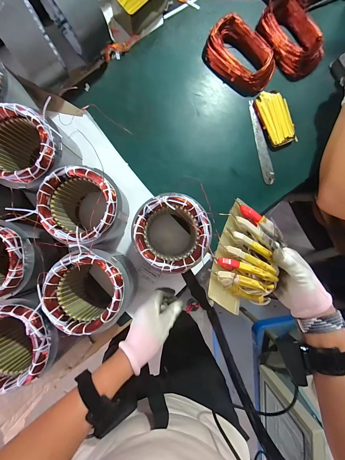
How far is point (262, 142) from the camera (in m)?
0.567
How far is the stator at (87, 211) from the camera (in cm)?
45.2
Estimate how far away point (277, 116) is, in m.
0.555
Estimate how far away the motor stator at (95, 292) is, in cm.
43.6
